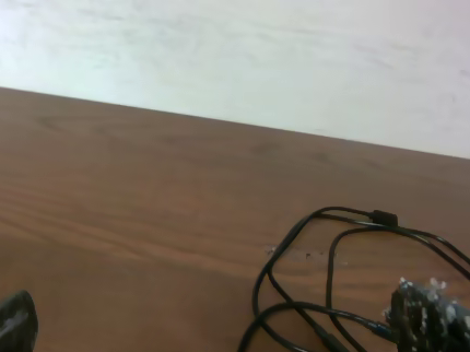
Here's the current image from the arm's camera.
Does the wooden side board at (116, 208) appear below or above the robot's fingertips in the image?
above
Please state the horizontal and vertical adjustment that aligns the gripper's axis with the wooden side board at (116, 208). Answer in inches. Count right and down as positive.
-3.7, 3.8
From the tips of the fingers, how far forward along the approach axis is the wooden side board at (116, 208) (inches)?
10.4
